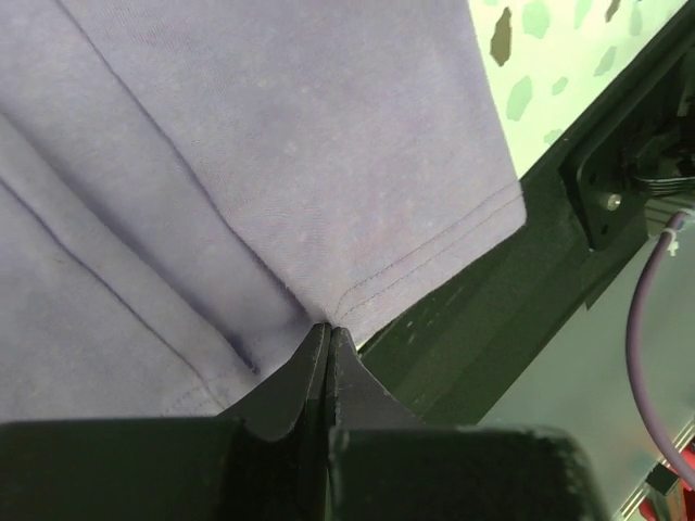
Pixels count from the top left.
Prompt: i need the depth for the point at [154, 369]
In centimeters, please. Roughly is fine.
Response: Roughly 14 centimeters.

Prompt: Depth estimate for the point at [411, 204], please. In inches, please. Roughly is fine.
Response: 7 inches, roughly.

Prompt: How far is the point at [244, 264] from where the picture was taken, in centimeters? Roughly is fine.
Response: Around 15 centimeters.

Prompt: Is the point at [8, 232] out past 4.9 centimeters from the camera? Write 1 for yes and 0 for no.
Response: 1

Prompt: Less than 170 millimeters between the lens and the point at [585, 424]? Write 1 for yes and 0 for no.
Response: 0

